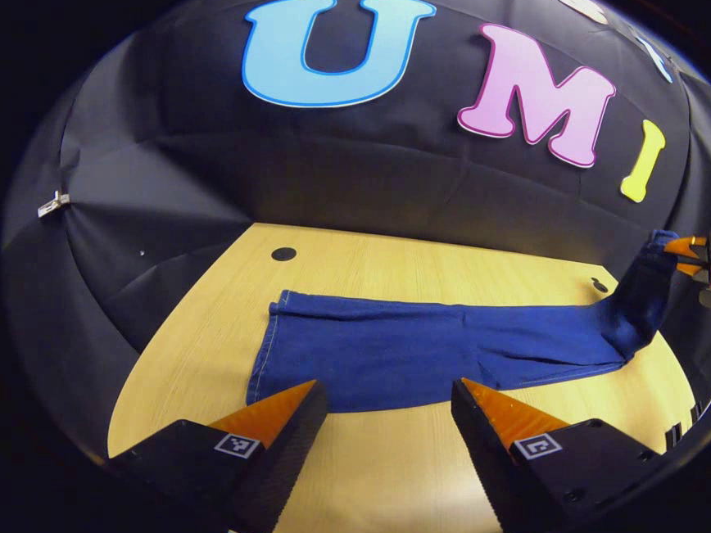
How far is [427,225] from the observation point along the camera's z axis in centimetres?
57.9

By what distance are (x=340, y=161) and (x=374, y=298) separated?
1.029ft

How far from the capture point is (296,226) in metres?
0.62

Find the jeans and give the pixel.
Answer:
[441, 353]

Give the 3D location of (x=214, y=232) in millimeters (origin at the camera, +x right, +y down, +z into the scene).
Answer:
(-365, -96, 598)

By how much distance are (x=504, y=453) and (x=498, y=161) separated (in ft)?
1.82

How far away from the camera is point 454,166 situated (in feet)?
1.53

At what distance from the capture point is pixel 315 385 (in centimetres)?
14.7

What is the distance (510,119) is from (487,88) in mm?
86

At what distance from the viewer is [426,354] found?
341 mm

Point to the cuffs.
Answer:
(269,353)

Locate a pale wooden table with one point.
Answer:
(391,476)

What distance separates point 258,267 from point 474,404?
47.4 centimetres

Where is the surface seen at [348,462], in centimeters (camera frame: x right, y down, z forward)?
(-1.8, 24.3, 21.1)

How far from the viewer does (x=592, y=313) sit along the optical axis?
15.37 inches

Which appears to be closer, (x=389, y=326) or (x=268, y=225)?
(x=389, y=326)

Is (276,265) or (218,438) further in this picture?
(276,265)

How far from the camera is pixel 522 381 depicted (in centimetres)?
28.6

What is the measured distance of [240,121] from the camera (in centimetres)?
43.8

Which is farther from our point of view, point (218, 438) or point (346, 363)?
point (346, 363)
